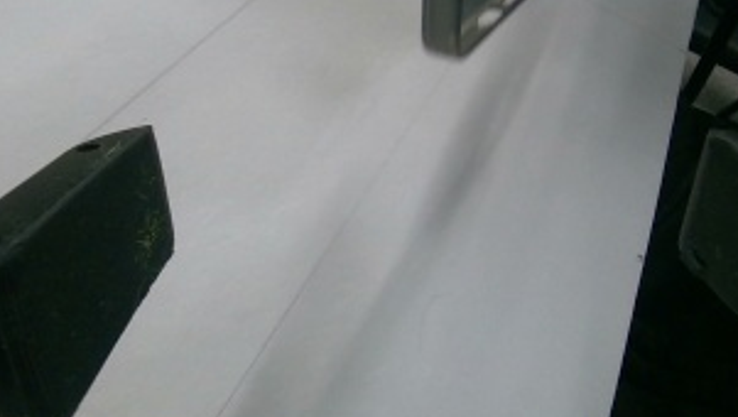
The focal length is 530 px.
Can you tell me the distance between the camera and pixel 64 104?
19.4cm

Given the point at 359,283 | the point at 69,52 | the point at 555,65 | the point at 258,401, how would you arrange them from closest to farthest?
the point at 258,401 → the point at 359,283 → the point at 69,52 → the point at 555,65

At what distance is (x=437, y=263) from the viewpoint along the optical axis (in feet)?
0.62

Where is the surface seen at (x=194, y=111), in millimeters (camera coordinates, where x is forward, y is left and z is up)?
(204, 66, 37)

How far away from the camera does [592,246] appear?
20.7 centimetres

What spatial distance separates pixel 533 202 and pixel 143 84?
0.16 m

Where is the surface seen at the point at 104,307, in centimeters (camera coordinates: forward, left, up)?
(7.4, 3.6, -1.3)

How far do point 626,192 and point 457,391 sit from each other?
0.12m

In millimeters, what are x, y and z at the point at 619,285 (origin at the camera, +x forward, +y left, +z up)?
(200, -96, -30)

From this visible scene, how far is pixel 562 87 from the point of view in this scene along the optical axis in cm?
25.2

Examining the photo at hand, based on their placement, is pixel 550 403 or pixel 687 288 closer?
pixel 550 403

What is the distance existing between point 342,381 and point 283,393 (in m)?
0.02

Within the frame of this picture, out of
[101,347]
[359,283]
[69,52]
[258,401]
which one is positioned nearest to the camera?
[101,347]

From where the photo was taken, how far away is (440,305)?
182 millimetres

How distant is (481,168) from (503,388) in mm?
87

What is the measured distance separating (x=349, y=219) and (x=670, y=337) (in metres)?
0.14

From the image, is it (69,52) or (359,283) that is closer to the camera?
(359,283)

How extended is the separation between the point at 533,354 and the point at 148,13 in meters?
0.20

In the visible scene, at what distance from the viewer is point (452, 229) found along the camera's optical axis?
0.20 meters

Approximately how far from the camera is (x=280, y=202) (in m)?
0.19

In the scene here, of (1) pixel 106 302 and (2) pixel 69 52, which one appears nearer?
(1) pixel 106 302

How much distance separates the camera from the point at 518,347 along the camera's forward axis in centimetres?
18.0

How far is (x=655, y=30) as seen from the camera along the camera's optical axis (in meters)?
0.29
